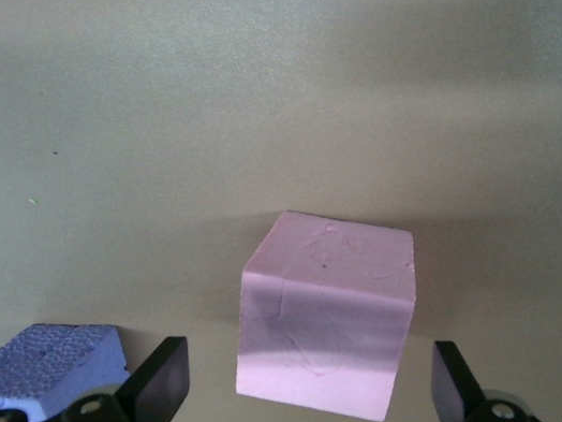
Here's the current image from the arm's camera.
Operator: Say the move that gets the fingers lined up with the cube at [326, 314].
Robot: Move 1 cm right and 2 cm up to align with the cube at [326, 314].
